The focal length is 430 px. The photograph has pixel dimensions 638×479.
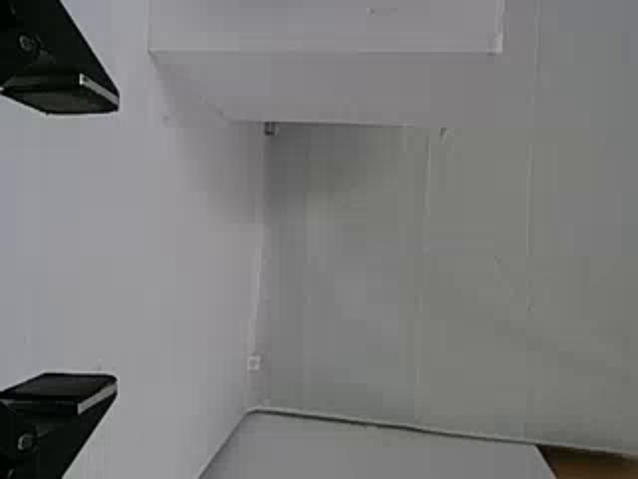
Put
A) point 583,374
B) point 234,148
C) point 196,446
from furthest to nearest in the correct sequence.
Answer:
1. point 583,374
2. point 234,148
3. point 196,446

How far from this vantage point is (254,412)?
103.6cm

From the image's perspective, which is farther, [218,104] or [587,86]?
[587,86]

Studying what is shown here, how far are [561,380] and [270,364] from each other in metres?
0.67

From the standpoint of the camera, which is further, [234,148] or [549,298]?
[549,298]

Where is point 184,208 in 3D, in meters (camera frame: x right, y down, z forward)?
(-0.198, -0.045, 0.629)

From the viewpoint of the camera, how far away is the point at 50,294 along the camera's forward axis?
1.241 ft

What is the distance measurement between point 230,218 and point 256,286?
25.2cm

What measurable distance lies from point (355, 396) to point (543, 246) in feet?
1.81

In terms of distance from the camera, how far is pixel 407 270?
1007 mm

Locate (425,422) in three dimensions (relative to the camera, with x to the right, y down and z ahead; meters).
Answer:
(0.247, 0.424, 0.994)

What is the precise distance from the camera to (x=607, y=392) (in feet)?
3.13

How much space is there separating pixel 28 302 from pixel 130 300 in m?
0.15

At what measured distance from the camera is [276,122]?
1.05 metres

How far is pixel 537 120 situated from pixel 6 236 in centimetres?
102.8

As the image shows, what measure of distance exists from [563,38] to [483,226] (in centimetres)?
46.8

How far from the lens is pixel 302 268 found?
1.03 m

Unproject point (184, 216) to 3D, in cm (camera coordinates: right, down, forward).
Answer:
(-19.8, -3.4, 63.0)

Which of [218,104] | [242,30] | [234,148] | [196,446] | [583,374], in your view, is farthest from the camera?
[583,374]

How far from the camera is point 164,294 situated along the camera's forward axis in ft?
1.92

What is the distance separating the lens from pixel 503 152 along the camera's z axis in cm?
99.2

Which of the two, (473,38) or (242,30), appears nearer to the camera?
(473,38)

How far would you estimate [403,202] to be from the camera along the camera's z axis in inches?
39.83
